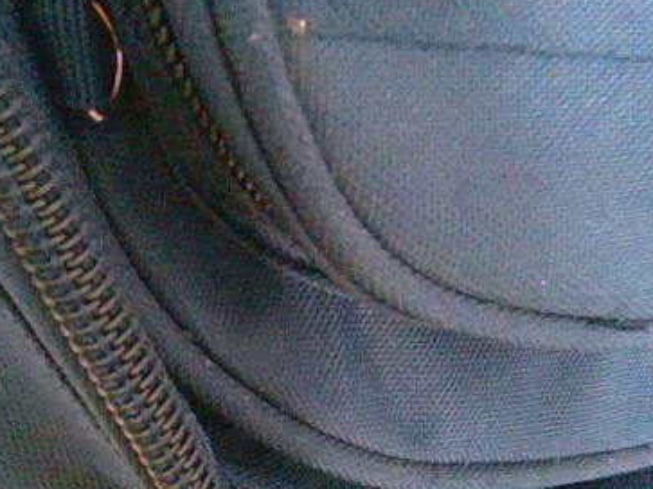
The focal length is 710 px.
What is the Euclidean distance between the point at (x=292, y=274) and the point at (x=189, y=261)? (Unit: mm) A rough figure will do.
13 mm
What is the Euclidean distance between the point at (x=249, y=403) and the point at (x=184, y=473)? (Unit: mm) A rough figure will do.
18 mm
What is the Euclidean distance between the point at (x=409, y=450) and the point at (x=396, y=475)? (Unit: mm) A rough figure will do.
4 mm
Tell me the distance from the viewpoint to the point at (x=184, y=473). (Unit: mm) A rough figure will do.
71 mm
